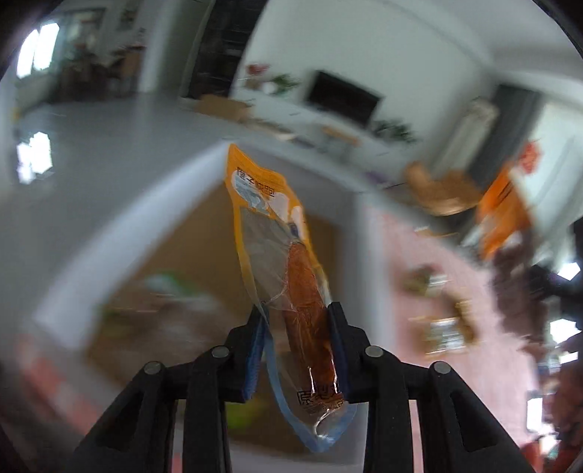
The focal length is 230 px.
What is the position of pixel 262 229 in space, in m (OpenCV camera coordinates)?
(-0.016, -0.004, 0.128)

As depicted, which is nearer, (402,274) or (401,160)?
(402,274)

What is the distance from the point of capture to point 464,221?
7.244 feet

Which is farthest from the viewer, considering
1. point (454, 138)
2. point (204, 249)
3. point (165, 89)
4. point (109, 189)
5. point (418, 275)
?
point (165, 89)

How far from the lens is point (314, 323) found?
103 millimetres

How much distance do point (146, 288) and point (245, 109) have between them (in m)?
2.588

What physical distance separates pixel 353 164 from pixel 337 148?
0.946 feet

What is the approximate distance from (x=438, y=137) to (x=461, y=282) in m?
2.688

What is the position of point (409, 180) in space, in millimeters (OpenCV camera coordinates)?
(1080, -535, 1891)

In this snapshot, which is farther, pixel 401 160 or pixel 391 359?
pixel 401 160

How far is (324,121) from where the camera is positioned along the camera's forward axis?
2.536 meters

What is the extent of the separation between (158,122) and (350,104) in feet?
7.493

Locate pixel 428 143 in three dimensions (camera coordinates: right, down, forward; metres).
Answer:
(1.773, -1.256, 2.452)

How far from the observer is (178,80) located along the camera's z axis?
268.4 cm

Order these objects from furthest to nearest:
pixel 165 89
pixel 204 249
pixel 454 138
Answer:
1. pixel 165 89
2. pixel 454 138
3. pixel 204 249

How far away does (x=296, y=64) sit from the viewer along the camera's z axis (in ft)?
7.500

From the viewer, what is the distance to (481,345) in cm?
39.9

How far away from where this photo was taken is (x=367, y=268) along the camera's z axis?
1.023 feet

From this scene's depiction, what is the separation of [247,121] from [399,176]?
6.603 feet

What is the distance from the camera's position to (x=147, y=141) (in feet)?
5.593

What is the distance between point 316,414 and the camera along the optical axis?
0.297ft

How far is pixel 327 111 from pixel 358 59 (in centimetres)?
82.4

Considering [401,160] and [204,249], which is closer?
[204,249]
